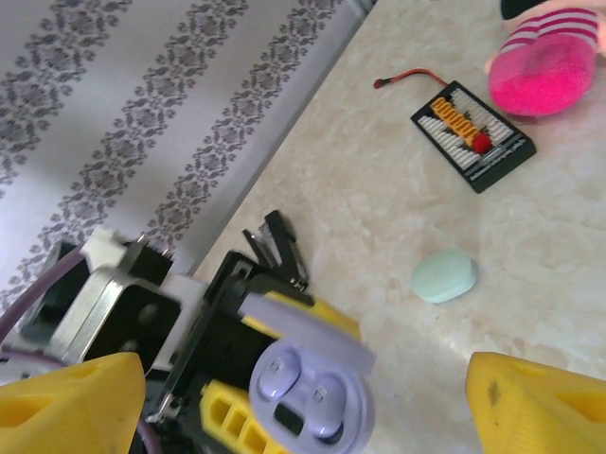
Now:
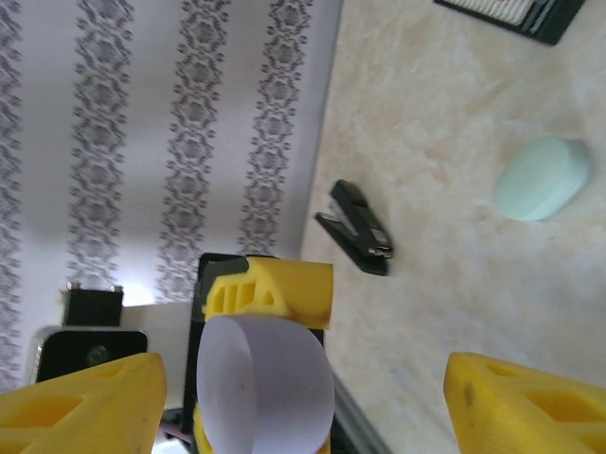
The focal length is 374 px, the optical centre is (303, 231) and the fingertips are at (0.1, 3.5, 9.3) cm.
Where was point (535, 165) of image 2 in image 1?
[448, 265]
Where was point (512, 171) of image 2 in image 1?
[430, 263]
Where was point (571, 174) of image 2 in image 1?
[467, 281]
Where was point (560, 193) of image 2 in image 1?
[455, 290]
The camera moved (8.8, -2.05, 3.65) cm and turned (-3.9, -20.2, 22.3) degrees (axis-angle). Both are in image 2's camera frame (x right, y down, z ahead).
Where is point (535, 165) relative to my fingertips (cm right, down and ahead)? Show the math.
Match in image 1: (448, 265)
Lens distortion: small
Without the rotation = (448, 265) rotated by (3.9, 20.2, -22.3) degrees = (627, 144)
Shift in x = 627 − 535 = 92 px
Pixels from centre = 627 − 303 = 324 px
Depth = (focal length × move right − pixels from centre × move ahead) / shift = (374 × 8.8 − 324 × 3.65) / 92 = (3291.2 − 1182.6) / 92 = 2108.6 / 92 = 22.9 cm
Right of the camera ≈ 14.4 cm
Down from the camera ≈ -4.1 cm
From the fingertips = (right, down, depth) − fingertips = (14.4, -4.1, 22.9) − (0.1, 3.5, 9.3) = (14.3, -7.6, 13.6) cm
Between the fingers? no
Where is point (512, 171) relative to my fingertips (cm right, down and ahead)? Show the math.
Match in image 1: (430, 263)
Lens distortion: small
Without the rotation = (430, 263) rotated by (3.9, 20.2, -22.3) degrees = (600, 151)
Shift in x = 600 − 512 = 88 px
Pixels from centre = 600 − 303 = 297 px
Depth = (focal length × move right − pixels from centre × move ahead) / shift = (374 × 8.8 − 297 × 3.65) / 88 = (3291.2 − 1084.05) / 88 = 2207.15 / 88 = 25.1 cm
Right of the camera ≈ 14.2 cm
Down from the camera ≈ -4.0 cm
From the fingertips = (right, down, depth) − fingertips = (14.2, -4.0, 25.1) − (0.1, 3.5, 9.3) = (14.1, -7.5, 15.8) cm
Between the fingers? no
